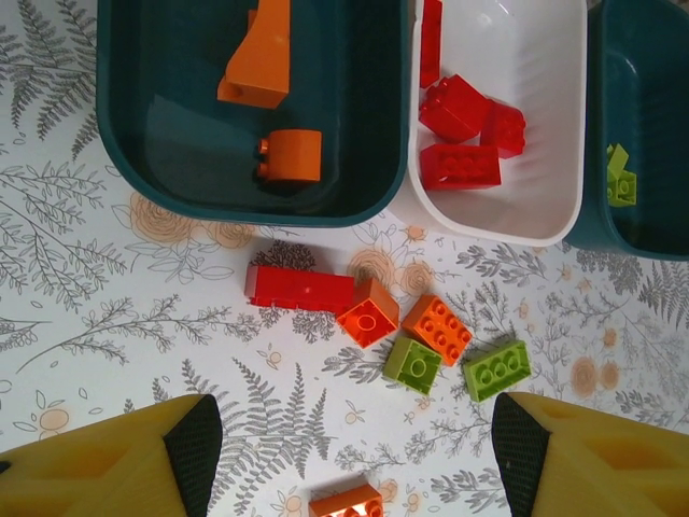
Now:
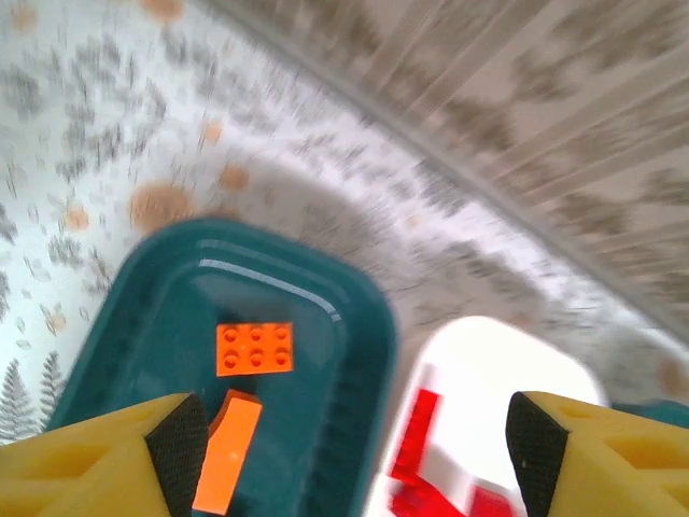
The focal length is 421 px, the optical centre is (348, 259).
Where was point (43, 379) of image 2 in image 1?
[59, 8]
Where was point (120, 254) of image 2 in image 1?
out of view
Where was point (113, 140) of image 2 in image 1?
out of view
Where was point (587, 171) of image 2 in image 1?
out of view
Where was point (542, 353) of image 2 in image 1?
out of view
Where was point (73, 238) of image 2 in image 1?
out of view
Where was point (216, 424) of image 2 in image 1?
[254, 20]
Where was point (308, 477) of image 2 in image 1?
[346, 89]
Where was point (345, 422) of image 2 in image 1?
[367, 19]
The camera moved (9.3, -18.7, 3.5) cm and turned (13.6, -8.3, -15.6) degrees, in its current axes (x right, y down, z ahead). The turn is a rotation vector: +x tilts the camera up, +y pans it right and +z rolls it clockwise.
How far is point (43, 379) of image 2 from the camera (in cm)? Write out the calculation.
Same point in image 1: (59, 8)
Lens distortion: small
With the camera's turn undone = (59, 8) rotated by (-13.6, 8.3, 15.6) degrees = (217, 92)
Disparity in y = 92 − 379 = -287 px
Pixels from centre = 92 − 259 = -167 px
Depth = (focal length × move down − pixels from centre × move ahead) ÷ disparity = (421 × (-18.7) − (-167) × 3.5) ÷ (-287) = (-7872.7 − (-584.5)) ÷ (-287) = -7288.2 ÷ (-287) = 25.4 cm
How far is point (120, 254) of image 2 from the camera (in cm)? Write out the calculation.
Same point in image 1: out of view, so can't triangulate
Depth ≈ 27.5 cm
